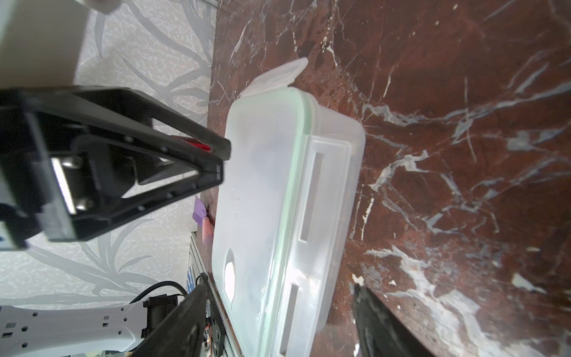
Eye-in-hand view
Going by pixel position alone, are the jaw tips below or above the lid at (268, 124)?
Below.
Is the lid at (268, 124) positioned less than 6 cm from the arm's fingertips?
No.
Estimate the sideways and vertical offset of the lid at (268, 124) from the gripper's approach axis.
Left by 0.9 cm, then up by 5.6 cm.
